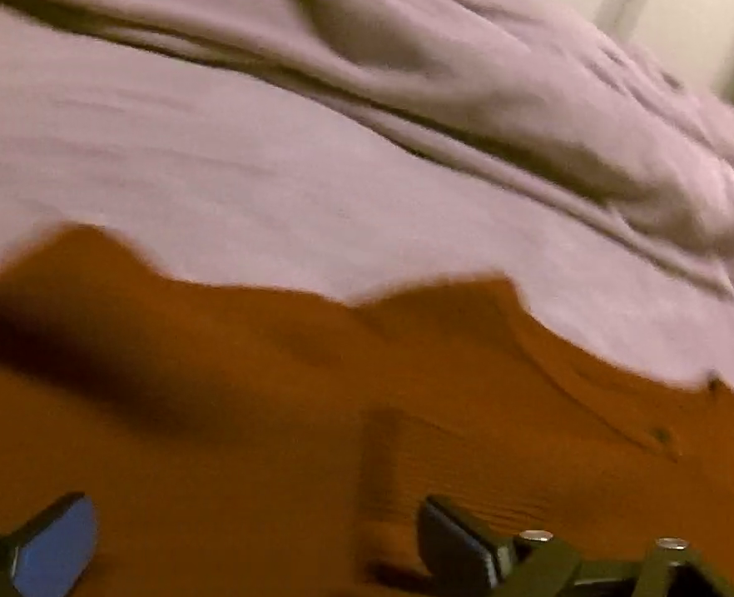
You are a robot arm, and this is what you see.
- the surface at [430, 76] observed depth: 20 in
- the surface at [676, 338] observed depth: 17 in
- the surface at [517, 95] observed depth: 20 in
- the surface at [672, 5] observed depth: 71 in
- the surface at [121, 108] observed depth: 15 in
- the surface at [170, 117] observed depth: 15 in
